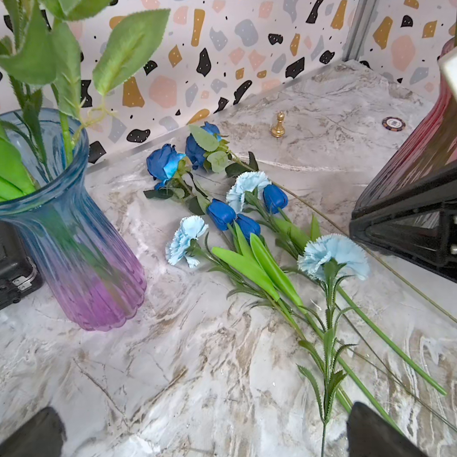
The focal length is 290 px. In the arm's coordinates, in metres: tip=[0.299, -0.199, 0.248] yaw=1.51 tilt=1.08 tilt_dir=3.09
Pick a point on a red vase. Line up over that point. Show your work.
Red vase: pixel (427, 147)
Going straight down, the gripper lands at: (208, 454)
Offset right in the picture: about 0.235 m
Offset up in the picture: about 0.246 m
Picture right, in the arm's axes = (cos(yaw), sin(yaw)) = (cos(1.51), sin(1.51)) = (0.061, 0.998)
Picture up, in the arm's axes = (-sin(yaw), cos(yaw)) = (-0.998, 0.061)
Move = offset right * picture right + offset up * picture up = 0.235 * (0.061, 0.998) + 0.246 * (-0.998, 0.061) = (-0.231, 0.250) m
New position = tip + move = (0.299, -0.199) + (-0.231, 0.250) = (0.068, 0.051) m
Length of the move = sqrt((-0.231)^2 + 0.250^2) = 0.340 m
Lined up before the move (within 0.02 m)? 0.340 >= 0.02, so no
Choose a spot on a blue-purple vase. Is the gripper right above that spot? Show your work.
Blue-purple vase: pixel (83, 256)
Going straight down, the gripper lands at: (208, 454)
Offset right in the picture: about -0.110 m
Offset up in the picture: about 0.136 m
Picture right, in the arm's axes = (cos(yaw), sin(yaw)) = (cos(1.51), sin(1.51)) = (0.061, 0.998)
Picture up, in the arm's axes = (-sin(yaw), cos(yaw)) = (-0.998, 0.061)
Move = offset right * picture right + offset up * picture up = -0.110 * (0.061, 0.998) + 0.136 * (-0.998, 0.061) = (-0.142, -0.101) m
New position = tip + move = (0.299, -0.199) + (-0.142, -0.101) = (0.157, -0.300) m
Length of the move = sqrt((-0.142)^2 + (-0.101)^2) = 0.174 m
Lined up (within 0.02 m)? 0.174 >= 0.02, so no
